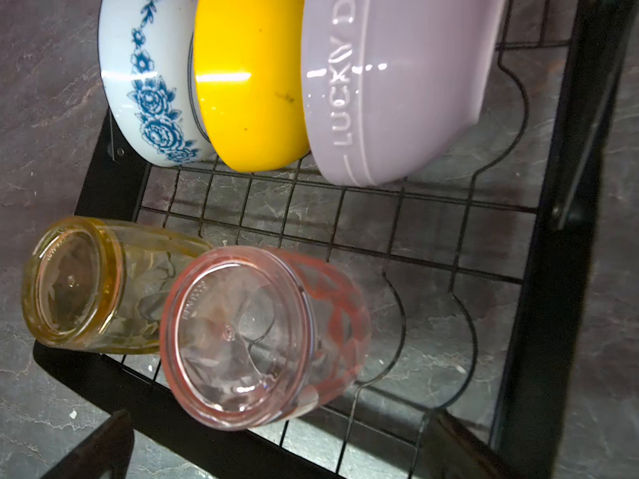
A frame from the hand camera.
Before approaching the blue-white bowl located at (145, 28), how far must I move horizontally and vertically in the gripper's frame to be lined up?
0.065 metres to the left; 0.118 metres up
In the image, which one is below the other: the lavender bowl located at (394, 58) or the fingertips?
the fingertips
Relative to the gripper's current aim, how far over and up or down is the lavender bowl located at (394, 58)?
0.045 metres to the right; 0.099 metres up
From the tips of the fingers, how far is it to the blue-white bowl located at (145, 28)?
0.187 metres
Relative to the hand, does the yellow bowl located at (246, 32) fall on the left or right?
left
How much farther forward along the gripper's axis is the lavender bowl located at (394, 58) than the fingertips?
0.065 metres
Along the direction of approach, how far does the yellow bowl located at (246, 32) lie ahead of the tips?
0.104 metres
